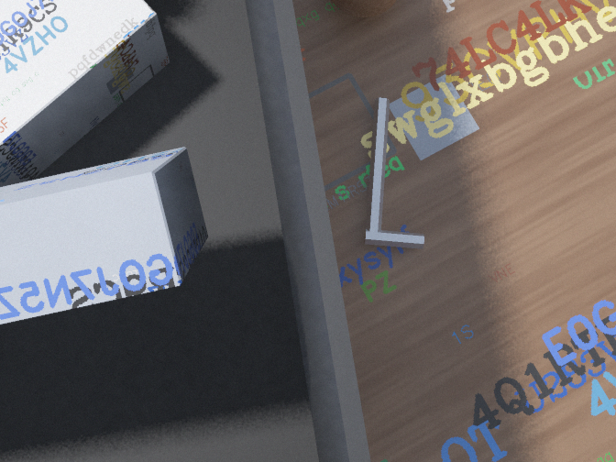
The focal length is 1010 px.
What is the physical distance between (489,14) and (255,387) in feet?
0.81

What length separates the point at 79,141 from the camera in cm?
54.3

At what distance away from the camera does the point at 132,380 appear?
519 millimetres

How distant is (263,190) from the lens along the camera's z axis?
54.1cm

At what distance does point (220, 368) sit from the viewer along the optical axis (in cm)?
52.1

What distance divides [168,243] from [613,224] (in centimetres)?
28.5

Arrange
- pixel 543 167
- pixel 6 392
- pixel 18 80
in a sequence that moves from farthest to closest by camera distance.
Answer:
pixel 543 167, pixel 6 392, pixel 18 80

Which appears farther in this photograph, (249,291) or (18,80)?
(249,291)

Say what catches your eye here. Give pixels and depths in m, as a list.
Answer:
- hex key [378,187]: 0.539 m

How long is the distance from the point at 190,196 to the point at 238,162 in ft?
0.40

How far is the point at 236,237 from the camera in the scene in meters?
0.54

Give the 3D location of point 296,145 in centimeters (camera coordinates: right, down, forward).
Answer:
(-0.4, -2.7, 32.4)

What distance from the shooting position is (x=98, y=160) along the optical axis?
0.54 m

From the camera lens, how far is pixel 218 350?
523 mm

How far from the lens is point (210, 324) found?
0.53 meters

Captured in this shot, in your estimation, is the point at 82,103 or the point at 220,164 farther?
the point at 220,164

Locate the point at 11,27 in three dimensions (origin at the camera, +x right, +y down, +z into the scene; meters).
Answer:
(-0.141, -0.097, 0.486)

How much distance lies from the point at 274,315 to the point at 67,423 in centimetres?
11.7
